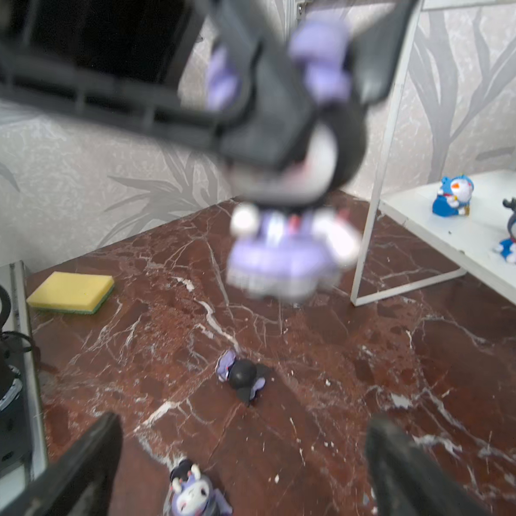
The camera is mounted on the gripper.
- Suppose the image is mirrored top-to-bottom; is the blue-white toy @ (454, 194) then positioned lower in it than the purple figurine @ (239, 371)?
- Yes
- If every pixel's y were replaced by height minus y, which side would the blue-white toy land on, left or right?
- Right
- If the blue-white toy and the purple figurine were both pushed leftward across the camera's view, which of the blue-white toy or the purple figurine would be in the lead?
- The purple figurine
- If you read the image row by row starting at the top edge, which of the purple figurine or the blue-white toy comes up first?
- The blue-white toy
